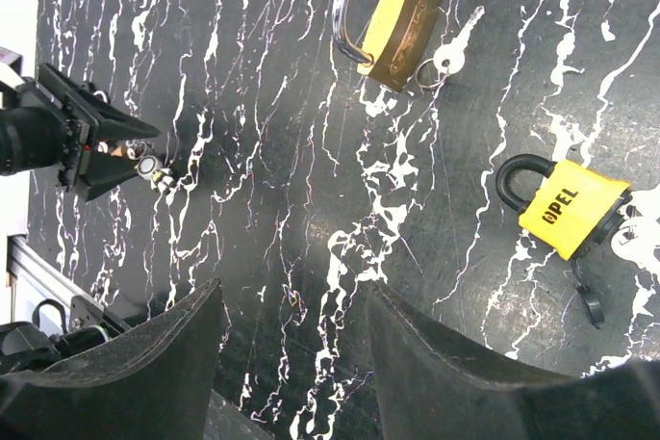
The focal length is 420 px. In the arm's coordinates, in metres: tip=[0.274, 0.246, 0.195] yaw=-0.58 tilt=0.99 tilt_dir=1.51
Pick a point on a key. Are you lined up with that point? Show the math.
Key: at (449, 55)
Going straight down, the gripper lands at: (439, 247)
Gap right in the picture ~ 0.008 m
Gap up in the picture ~ 0.131 m
Picture right, in the arm's axes = (cos(yaw), sin(yaw)) = (cos(-0.58), sin(-0.58)) = (0.836, -0.548)
Picture up, in the arm's axes = (-sin(yaw), cos(yaw)) = (0.548, 0.836)
Move = gap right * picture right + gap up * picture up = 0.008 * (0.836, -0.548) + 0.131 * (0.548, 0.836) = (0.078, 0.105) m
Goal = tip + move = (0.274, 0.246) + (0.078, 0.105) = (0.352, 0.351) m
Length of the move = sqrt(0.078**2 + 0.105**2) = 0.131 m
Lined up (within 0.02 m)? 0.131 >= 0.02, so no
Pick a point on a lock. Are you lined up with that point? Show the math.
Lock: at (571, 217)
Going straight down, the gripper lands at: (439, 247)
Gap right in the picture ~ 0.081 m
Gap up in the picture ~ 0.023 m
Picture right, in the arm's axes = (cos(yaw), sin(yaw)) = (cos(-0.58), sin(-0.58)) = (0.836, -0.548)
Picture up, in the arm's axes = (-sin(yaw), cos(yaw)) = (0.548, 0.836)
Move = gap right * picture right + gap up * picture up = 0.081 * (0.836, -0.548) + 0.023 * (0.548, 0.836) = (0.080, -0.025) m
Goal = tip + move = (0.274, 0.246) + (0.080, -0.025) = (0.354, 0.221) m
Length of the move = sqrt(0.080**2 + (-0.025)**2) = 0.084 m
Lined up (within 0.02 m)? 0.084 >= 0.02, so no
